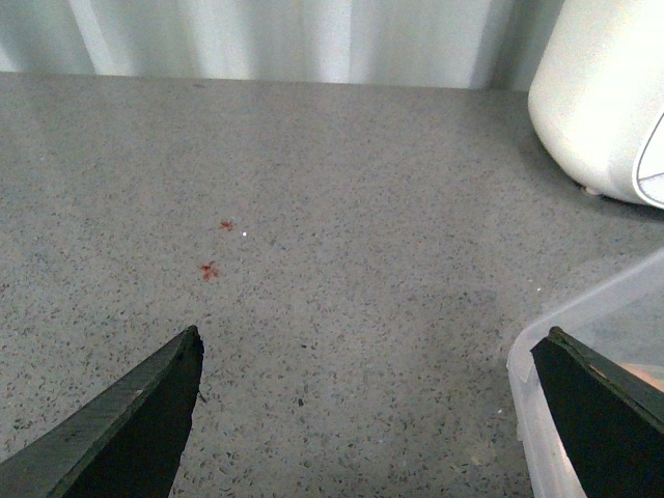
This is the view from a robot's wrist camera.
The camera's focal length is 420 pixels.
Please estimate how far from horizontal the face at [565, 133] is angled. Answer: About 85°
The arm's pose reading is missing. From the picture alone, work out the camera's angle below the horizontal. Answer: About 40°
